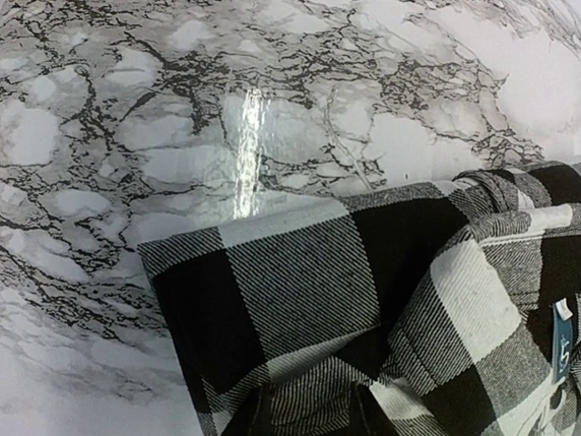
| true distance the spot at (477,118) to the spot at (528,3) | 4.9 in. |
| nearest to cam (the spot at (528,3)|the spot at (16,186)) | The spot at (16,186). |
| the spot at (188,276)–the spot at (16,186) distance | 2.9 in. |
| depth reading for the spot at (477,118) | 5.8 in. |
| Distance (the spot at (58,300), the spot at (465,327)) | 5.3 in. |
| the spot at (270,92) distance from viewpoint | 4.7 in. |
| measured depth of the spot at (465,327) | 3.4 in. |
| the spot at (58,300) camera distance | 4.0 in. |
